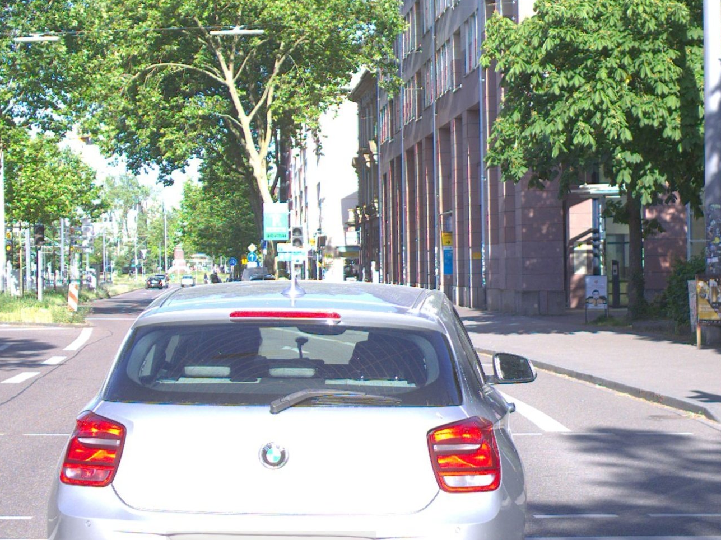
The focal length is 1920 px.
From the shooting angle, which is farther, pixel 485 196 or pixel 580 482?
pixel 485 196

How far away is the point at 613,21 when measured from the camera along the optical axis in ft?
117

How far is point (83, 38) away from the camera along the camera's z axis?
2358 inches

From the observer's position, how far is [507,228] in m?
65.4

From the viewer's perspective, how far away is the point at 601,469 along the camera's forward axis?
47.9 ft

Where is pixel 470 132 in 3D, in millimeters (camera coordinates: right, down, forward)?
(4283, -5319, 74957)

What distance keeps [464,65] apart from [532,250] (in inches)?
674

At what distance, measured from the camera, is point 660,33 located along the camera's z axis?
37.3 metres

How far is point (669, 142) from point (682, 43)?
210 cm

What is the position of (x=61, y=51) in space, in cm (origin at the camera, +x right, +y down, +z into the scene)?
(-909, -661, 5844)

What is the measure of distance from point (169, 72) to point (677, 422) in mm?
62441

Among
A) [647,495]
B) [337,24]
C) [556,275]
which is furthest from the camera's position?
[337,24]

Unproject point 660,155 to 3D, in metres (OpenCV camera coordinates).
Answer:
(5.74, -2.17, 36.68)

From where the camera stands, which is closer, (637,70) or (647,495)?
(647,495)

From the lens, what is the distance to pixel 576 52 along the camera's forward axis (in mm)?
37782

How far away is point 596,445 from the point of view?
16652 millimetres

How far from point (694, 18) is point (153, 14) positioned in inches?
1859

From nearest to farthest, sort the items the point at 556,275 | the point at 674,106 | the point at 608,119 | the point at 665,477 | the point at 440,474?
1. the point at 440,474
2. the point at 665,477
3. the point at 674,106
4. the point at 608,119
5. the point at 556,275

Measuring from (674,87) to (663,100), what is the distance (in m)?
0.32

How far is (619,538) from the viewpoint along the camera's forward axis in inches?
423

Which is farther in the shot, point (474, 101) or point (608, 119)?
point (474, 101)

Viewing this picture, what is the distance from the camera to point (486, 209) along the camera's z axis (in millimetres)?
71011

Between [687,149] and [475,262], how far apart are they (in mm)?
38504
